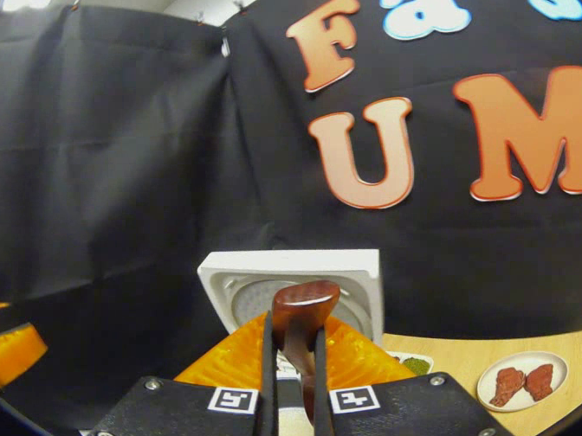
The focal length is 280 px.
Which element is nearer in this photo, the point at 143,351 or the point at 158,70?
the point at 143,351

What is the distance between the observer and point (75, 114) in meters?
0.517

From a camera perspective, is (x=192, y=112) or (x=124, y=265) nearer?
(x=124, y=265)

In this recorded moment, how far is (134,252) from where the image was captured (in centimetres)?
64.8

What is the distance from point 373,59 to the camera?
61.4 cm

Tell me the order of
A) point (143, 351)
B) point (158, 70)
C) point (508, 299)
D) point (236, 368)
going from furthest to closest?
point (158, 70), point (143, 351), point (508, 299), point (236, 368)

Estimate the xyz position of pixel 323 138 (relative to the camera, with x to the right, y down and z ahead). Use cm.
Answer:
(9.8, -26.9, 79.6)

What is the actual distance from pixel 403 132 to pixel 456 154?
0.155 meters

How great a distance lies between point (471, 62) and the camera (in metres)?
0.449

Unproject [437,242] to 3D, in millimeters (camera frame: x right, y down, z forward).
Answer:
(382, 82, 649)

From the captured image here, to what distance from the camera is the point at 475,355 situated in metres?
0.474

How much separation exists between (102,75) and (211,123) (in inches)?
17.41

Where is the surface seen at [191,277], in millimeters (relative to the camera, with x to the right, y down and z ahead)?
(-296, 208, 780)

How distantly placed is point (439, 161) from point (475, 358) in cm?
56.3

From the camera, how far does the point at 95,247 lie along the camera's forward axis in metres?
0.560

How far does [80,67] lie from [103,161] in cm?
35.4

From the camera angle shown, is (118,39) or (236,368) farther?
(118,39)

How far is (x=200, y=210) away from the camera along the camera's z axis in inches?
32.85

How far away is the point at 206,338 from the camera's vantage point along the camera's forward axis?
0.793 m

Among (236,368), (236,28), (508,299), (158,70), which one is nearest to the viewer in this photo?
(236,368)

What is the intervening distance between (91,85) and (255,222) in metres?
0.774

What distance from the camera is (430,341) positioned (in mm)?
607

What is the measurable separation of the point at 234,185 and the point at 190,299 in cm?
46.4
